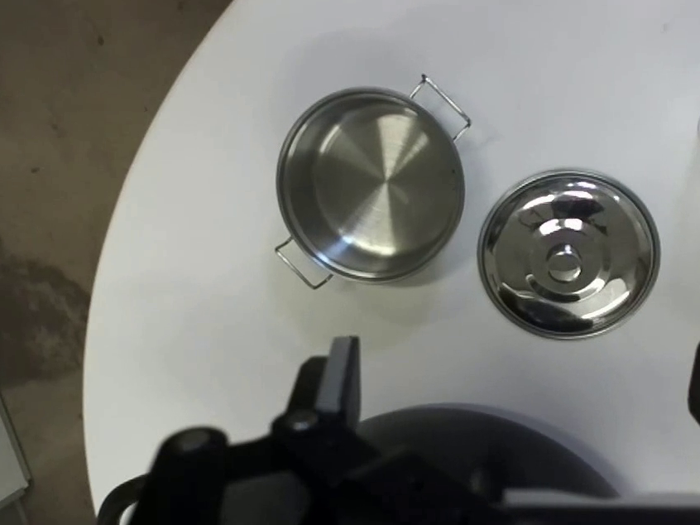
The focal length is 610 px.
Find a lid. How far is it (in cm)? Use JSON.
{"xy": [568, 241], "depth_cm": 32.5}
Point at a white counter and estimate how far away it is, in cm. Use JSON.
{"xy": [211, 324], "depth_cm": 40.8}
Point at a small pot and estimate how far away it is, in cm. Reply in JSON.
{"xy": [372, 185], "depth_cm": 34.6}
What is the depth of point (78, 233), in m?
1.328
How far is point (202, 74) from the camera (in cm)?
35.5
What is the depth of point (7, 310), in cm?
144.3
